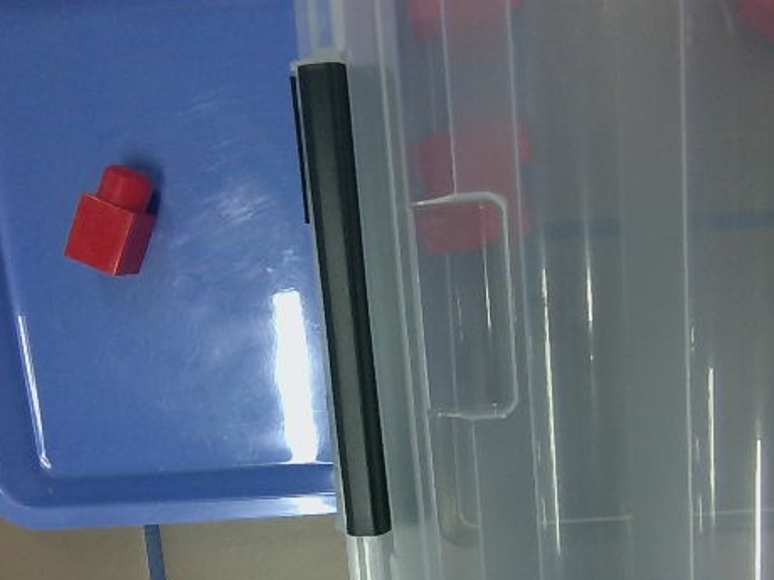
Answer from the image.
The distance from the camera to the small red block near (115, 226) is 44 cm.
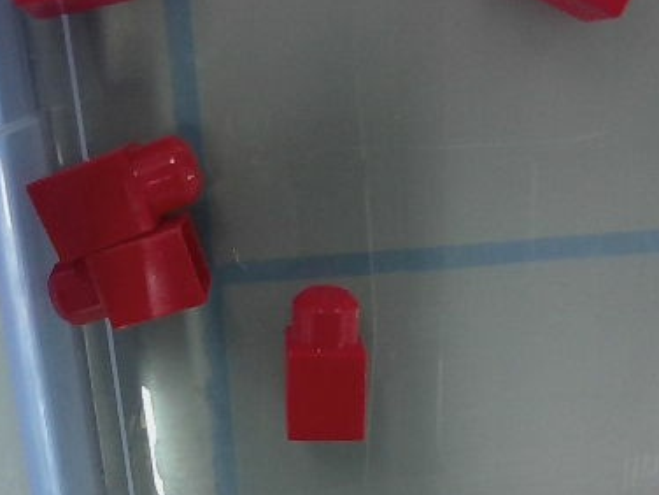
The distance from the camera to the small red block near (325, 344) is 32 cm.
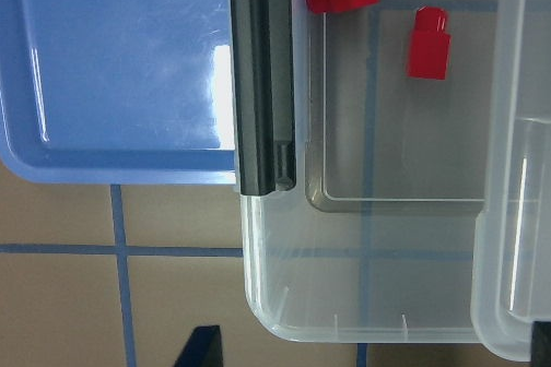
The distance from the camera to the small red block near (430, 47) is 41 cm.
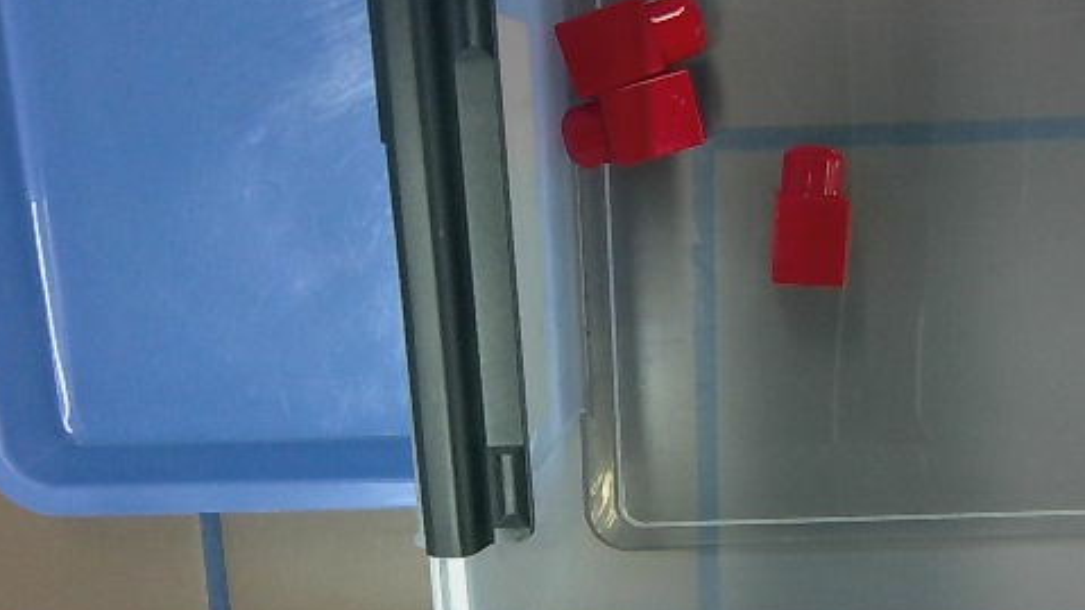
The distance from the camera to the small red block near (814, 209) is 44 cm.
